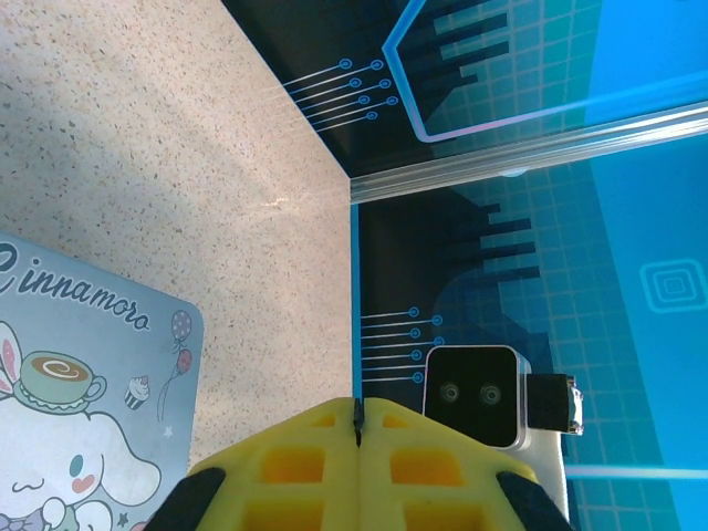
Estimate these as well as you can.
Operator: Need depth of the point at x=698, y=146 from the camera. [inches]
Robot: About 26.1 in.
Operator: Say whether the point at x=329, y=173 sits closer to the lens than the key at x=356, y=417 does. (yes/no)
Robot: No.
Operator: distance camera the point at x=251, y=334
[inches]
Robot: About 17.1 in.
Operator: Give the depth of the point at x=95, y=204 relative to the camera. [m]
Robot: 0.285 m or so.
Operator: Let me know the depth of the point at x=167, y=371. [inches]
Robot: Approximately 8.8 in.
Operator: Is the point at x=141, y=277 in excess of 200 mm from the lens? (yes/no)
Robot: Yes.
